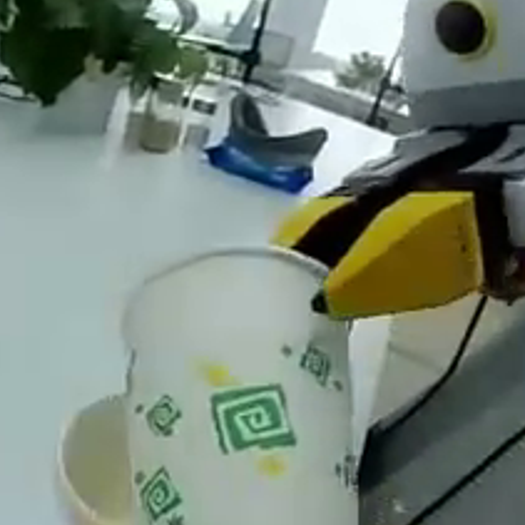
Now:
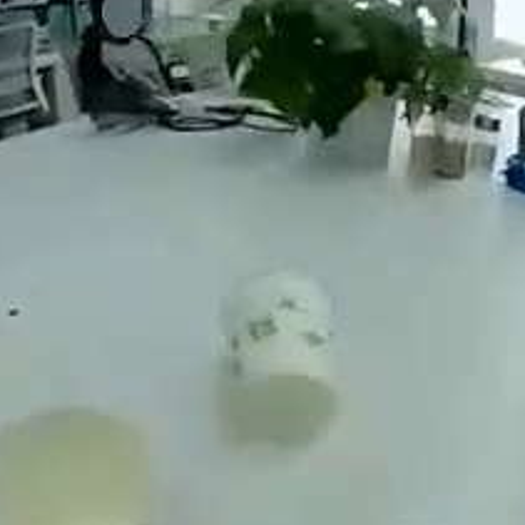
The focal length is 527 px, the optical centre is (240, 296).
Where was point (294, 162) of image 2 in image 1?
[25, 128]
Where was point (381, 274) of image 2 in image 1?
[23, 215]
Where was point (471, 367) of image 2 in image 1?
[56, 288]
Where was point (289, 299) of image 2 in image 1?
out of view
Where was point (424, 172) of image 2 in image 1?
[132, 146]
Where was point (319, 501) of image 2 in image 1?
out of view
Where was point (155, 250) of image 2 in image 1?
out of view
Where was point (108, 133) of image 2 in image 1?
out of view
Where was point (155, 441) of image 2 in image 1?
out of view
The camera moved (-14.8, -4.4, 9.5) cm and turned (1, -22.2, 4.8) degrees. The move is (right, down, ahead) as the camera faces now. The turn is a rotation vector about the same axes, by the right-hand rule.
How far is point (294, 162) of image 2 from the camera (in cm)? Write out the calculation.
In image 1: (25, 128)
Lens distortion: too large to triangulate
Depth by eye ≈ 76.5 cm
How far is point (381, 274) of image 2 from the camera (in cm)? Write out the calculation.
In image 1: (23, 215)
Lens distortion: too large to triangulate
Depth by eye ≈ 46.4 cm
